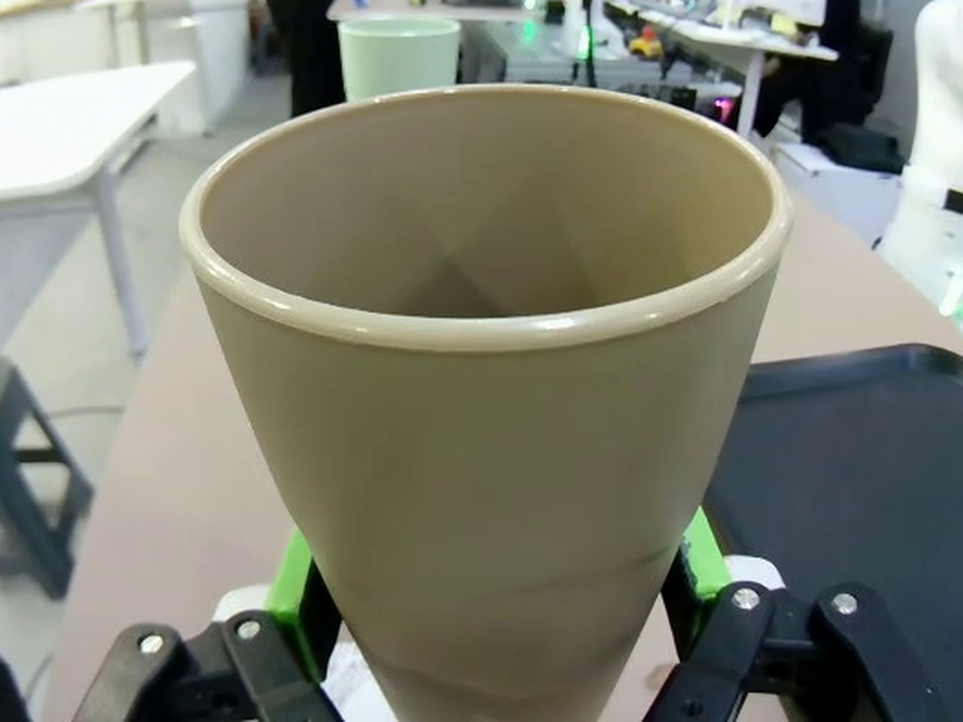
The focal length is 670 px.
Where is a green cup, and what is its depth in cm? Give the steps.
Pixel: (391, 53)
Endpoints: (341, 60), (458, 49)
Span in pixels = √((458 - 341)² + (60 - 49)²) = 118 px
Real span ≈ 8.3 cm
Distance from the camera = focal length · real span / span in pixels = 670 · 8.3 / 118 = 47.1 cm
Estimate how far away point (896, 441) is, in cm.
31.9
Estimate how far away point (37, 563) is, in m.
1.007
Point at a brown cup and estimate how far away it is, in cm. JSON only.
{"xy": [485, 297], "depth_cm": 13.3}
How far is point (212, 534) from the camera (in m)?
0.271
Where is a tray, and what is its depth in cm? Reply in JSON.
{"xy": [883, 470], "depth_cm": 30.1}
